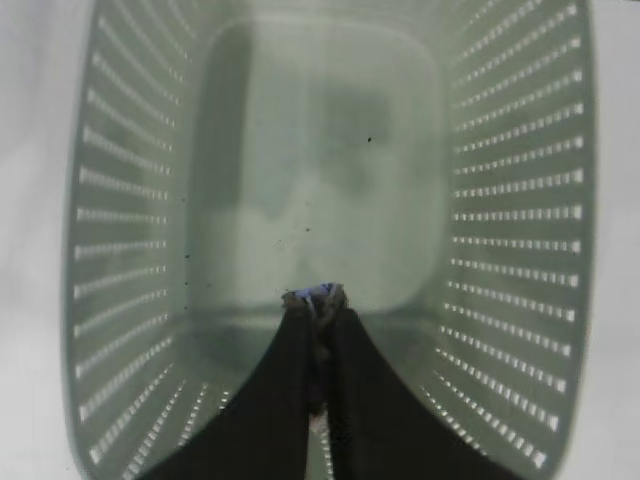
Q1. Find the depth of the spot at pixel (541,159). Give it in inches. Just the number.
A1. 7.1

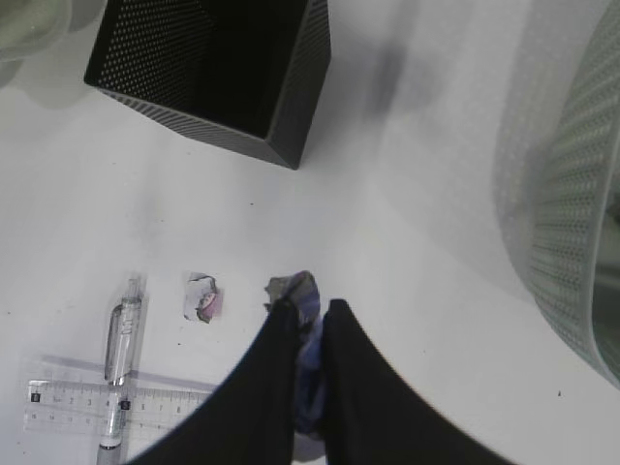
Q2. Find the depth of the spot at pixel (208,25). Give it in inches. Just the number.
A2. 10.5

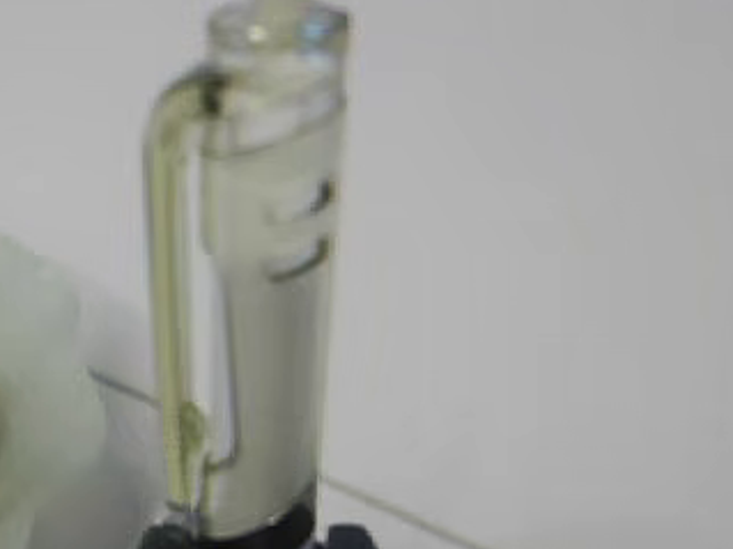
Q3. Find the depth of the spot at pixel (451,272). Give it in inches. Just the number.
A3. 22.8

